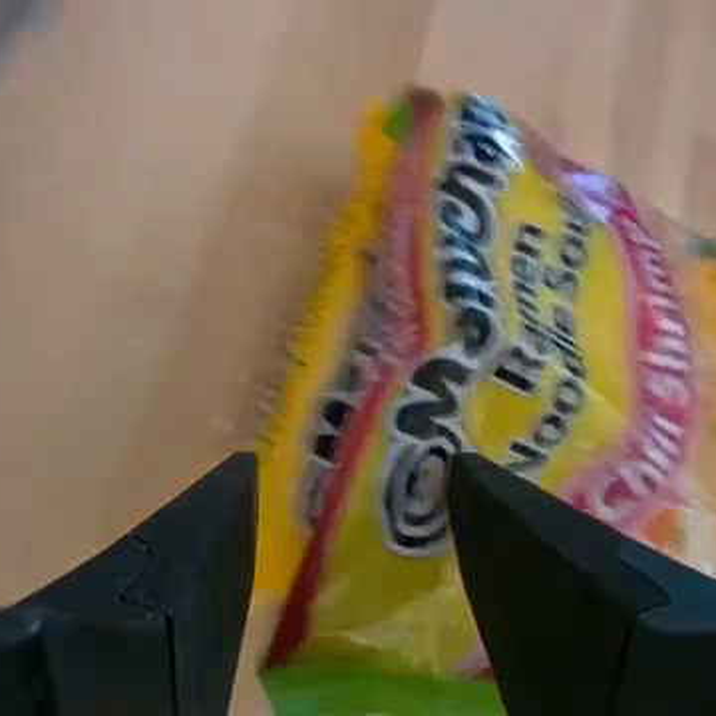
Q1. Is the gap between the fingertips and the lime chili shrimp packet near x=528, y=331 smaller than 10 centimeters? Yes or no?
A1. Yes

